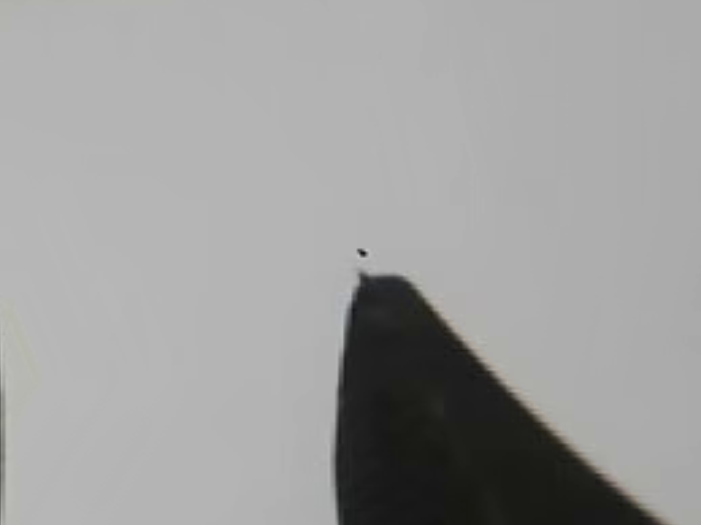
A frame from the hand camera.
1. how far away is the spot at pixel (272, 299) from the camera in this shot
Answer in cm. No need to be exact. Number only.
38
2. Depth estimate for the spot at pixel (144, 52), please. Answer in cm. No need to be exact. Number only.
42
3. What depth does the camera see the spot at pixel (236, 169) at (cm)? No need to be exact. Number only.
40
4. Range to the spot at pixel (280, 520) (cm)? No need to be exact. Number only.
34
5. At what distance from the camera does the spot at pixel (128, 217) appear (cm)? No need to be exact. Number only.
38
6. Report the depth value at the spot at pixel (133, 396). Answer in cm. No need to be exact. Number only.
36
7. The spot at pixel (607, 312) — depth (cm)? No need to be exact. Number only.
39
